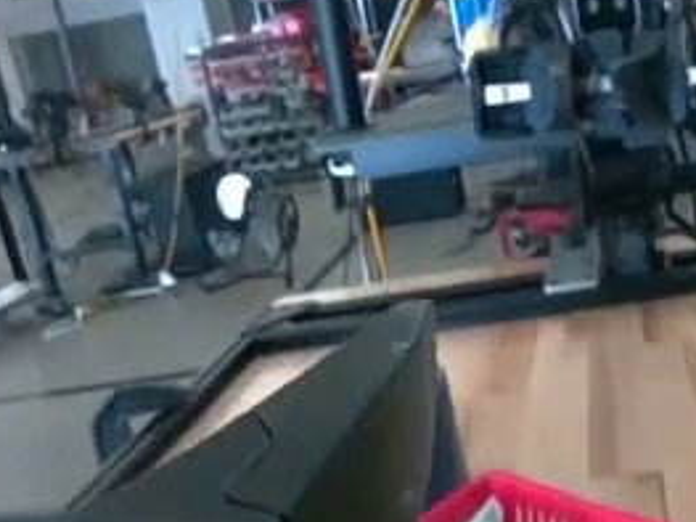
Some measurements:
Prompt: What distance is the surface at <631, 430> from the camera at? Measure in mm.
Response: Somewhere near 545 mm.

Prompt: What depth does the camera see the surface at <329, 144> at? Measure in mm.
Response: I'd say 1167 mm.

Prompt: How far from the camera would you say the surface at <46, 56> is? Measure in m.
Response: The depth is 4.125 m.

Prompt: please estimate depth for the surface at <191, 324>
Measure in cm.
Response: 313.6 cm from the camera.

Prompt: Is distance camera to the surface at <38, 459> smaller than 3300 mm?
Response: Yep.

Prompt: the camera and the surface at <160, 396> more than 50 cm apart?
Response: Yep.

